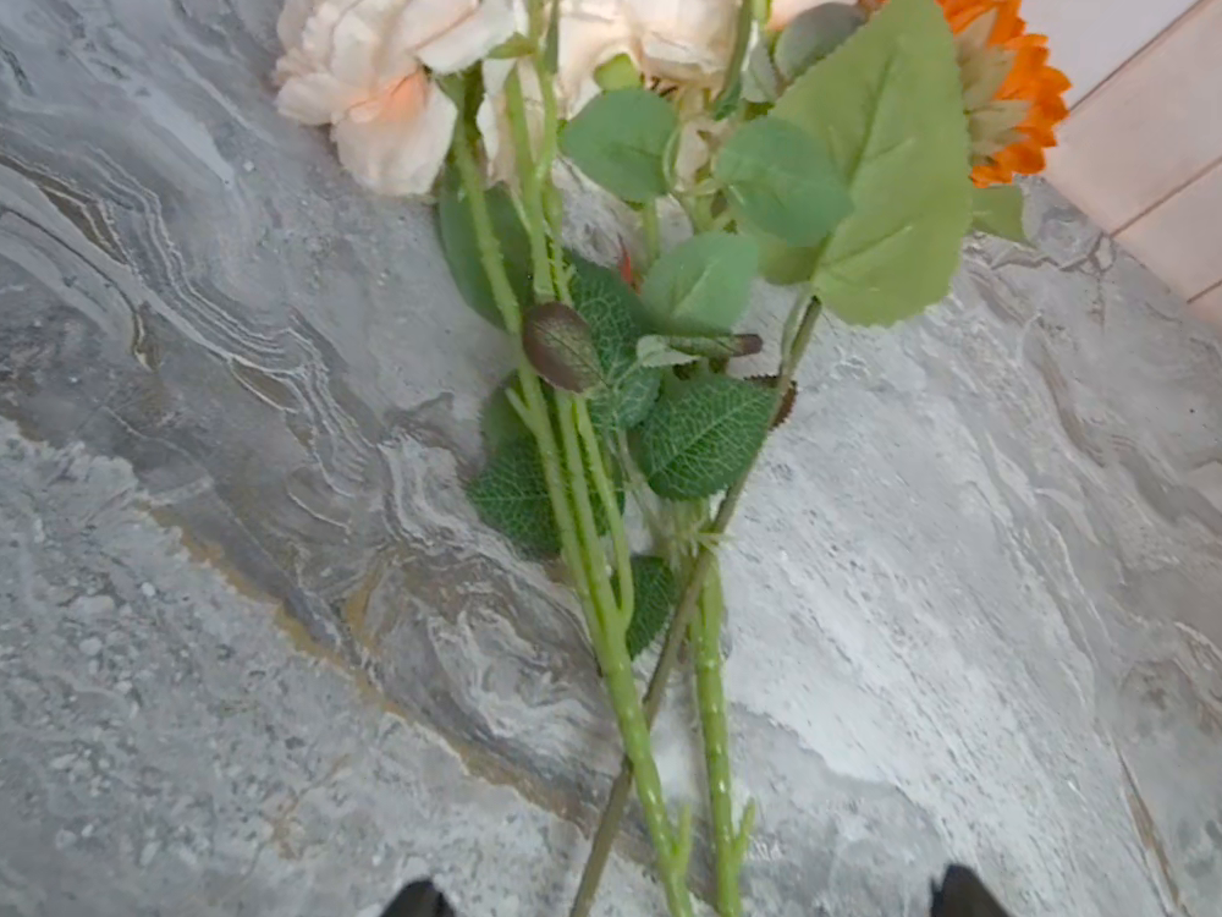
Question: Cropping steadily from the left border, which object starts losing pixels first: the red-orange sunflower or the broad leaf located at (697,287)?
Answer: the broad leaf

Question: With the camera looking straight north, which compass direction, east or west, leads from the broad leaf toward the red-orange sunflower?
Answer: east

